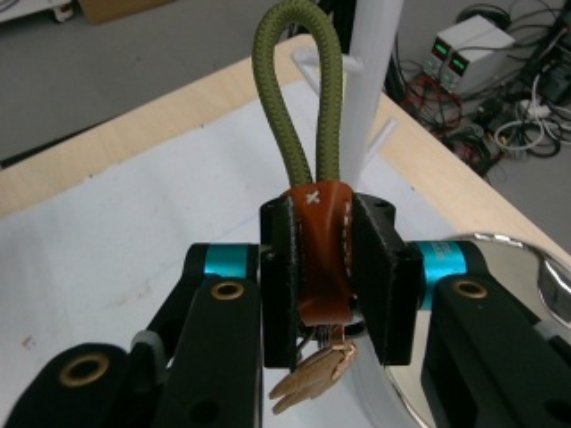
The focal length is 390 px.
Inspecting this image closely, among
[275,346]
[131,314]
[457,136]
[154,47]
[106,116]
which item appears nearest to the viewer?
[275,346]

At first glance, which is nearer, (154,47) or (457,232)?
(457,232)

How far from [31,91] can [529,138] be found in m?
1.69

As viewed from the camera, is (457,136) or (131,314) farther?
(457,136)

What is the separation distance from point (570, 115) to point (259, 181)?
131.8cm

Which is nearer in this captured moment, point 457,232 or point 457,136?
point 457,232

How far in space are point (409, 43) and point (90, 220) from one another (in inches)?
57.82

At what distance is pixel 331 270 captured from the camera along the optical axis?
9.5 centimetres

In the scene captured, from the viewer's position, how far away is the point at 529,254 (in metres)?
0.23

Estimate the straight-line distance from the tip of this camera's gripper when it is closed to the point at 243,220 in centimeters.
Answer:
26.0

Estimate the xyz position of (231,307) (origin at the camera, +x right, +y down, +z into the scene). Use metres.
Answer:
(-0.009, 0.016, 0.065)

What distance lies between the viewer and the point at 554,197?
1.13 metres

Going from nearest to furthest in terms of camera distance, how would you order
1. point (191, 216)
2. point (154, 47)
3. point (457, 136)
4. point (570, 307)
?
point (570, 307) → point (191, 216) → point (457, 136) → point (154, 47)

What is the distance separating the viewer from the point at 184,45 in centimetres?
147.3

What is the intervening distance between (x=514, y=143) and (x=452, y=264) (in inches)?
52.95

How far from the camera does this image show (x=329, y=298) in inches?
3.72

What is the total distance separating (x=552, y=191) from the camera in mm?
1141

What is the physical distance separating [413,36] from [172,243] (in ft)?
4.91

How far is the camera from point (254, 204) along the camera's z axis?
0.38 metres

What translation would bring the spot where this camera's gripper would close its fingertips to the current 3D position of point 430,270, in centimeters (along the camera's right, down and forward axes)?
(2.2, 0.5, -3.2)

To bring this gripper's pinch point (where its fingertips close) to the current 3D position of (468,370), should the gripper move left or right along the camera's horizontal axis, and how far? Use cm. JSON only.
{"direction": "right", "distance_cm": 1.9}

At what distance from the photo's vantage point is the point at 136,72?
1.40 m

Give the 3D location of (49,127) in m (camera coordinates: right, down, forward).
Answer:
(-0.783, -0.287, 1.272)

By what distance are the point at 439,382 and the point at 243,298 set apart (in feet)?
0.13

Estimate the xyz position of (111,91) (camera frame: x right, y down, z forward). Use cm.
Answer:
(-60.9, -42.8, 134.7)

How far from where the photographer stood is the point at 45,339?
1.032 ft

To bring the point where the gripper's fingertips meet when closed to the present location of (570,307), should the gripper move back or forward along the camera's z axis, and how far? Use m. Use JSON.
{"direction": "forward", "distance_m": 0.093}
